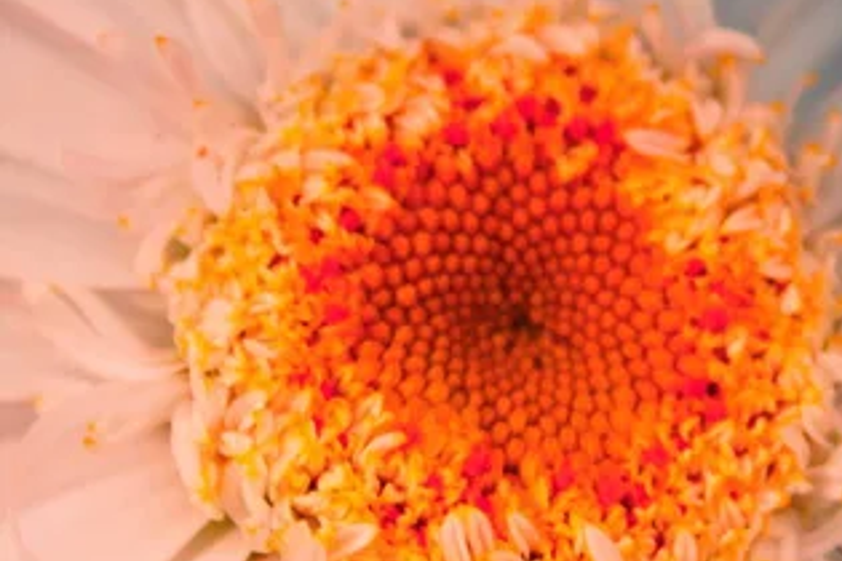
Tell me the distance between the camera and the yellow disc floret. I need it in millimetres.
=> 112 mm
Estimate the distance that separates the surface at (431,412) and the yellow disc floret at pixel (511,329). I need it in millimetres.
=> 5 mm
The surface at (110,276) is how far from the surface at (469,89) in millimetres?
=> 17 mm
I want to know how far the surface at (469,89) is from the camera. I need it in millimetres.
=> 113 mm
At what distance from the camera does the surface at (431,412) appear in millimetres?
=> 110 mm
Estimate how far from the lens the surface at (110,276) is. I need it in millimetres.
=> 108 mm
